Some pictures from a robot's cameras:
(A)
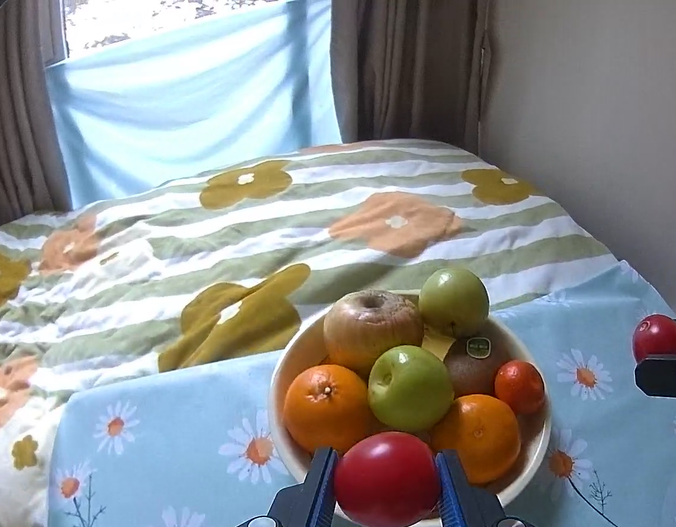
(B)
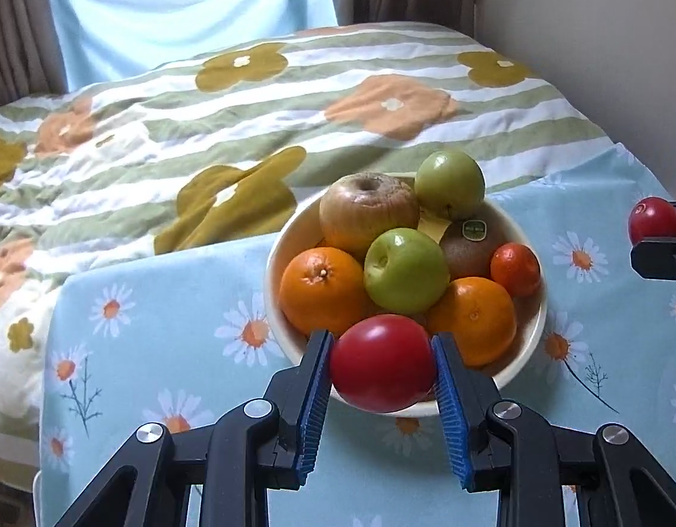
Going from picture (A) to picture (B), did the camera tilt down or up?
Down
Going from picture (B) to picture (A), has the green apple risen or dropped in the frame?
Dropped
